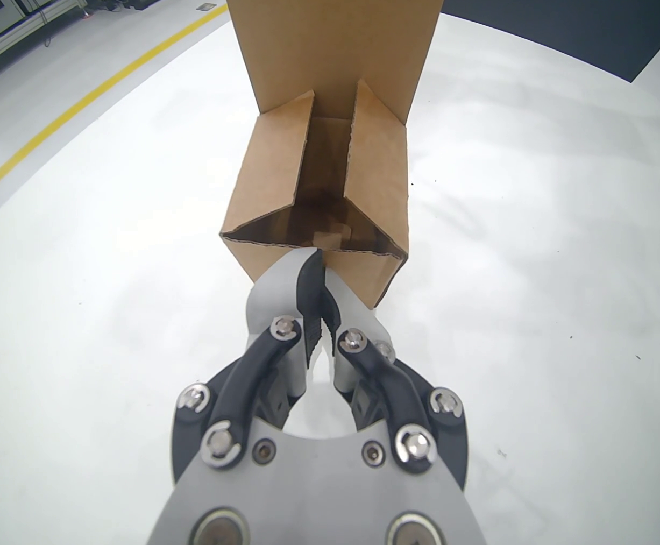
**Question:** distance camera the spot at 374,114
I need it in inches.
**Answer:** Roughly 4.6 in from the viewpoint.

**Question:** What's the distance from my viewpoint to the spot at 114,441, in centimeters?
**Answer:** I'd estimate 14.1 cm.

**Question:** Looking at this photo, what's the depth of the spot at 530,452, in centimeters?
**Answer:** It's 14.2 cm away.

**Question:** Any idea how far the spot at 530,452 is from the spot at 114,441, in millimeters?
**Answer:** Looks like 247 mm.

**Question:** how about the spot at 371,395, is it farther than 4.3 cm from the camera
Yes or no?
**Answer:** Yes.

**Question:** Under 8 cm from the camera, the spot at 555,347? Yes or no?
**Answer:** No.

